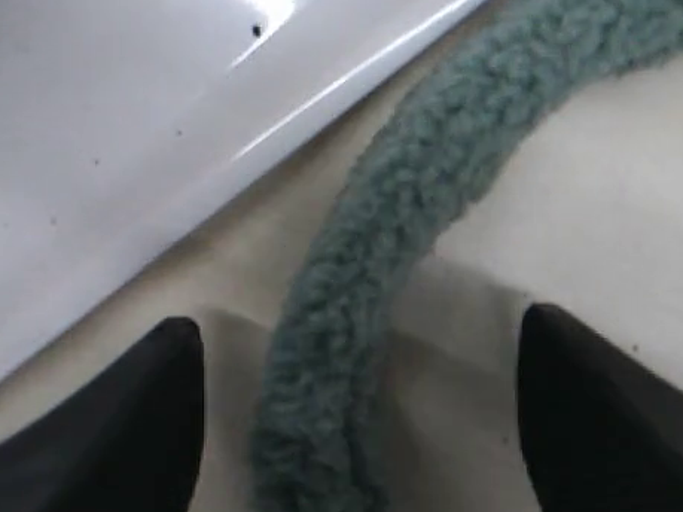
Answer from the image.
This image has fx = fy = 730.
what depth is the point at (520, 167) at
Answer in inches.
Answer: 5.2
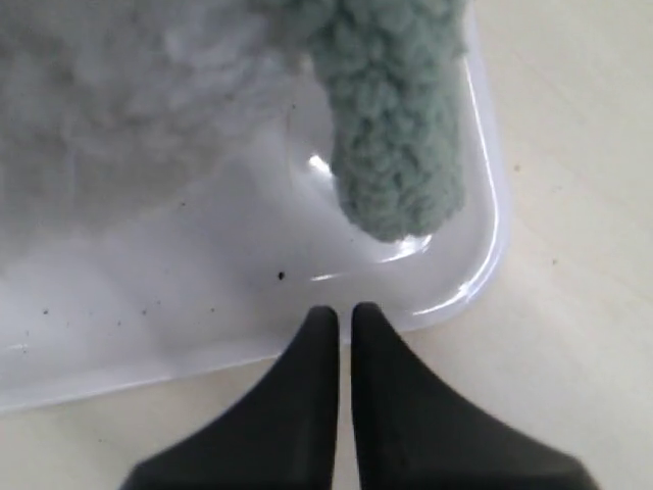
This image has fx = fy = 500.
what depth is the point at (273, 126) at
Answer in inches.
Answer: 6.1
